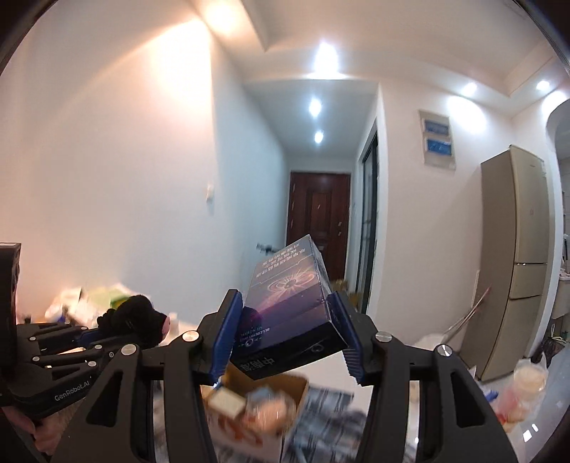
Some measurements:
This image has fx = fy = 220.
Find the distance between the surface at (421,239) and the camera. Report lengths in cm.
It's 140.4 centimetres away.
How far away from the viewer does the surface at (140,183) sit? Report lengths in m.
About 0.825 metres.
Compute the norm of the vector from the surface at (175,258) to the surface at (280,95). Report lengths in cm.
Approximately 185.6 centimetres.
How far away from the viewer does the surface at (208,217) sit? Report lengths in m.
Estimated at 1.479 metres.
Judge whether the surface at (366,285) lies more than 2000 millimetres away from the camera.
yes
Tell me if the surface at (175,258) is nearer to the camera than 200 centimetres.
yes
